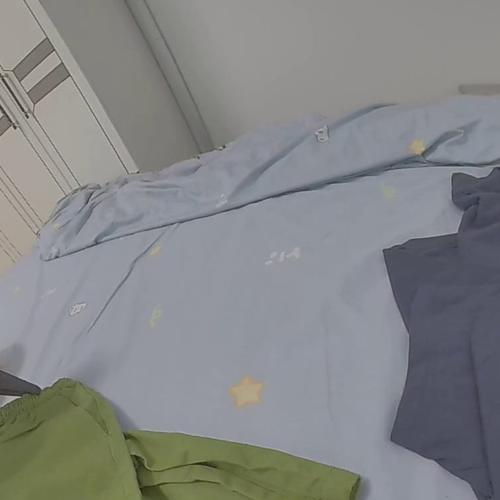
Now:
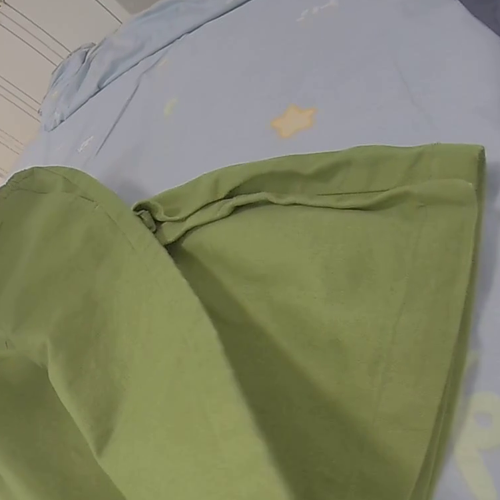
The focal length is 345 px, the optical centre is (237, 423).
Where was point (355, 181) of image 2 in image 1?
[276, 484]
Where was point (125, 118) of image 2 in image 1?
[116, 304]
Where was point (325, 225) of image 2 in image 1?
out of view
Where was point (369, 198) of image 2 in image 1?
out of view
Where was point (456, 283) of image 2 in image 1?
out of view
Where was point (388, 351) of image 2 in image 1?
out of view
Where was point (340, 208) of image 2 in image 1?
out of view
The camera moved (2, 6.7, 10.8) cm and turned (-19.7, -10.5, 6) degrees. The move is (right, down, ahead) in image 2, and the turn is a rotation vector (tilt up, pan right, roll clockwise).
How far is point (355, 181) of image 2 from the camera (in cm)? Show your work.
Match in image 1: (276, 484)
Lens distortion: too large to triangulate
Estimated depth: about 13.8 cm
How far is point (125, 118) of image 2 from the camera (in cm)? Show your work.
Match in image 1: (116, 304)
Lens distortion: too large to triangulate
Estimated depth: about 37.6 cm
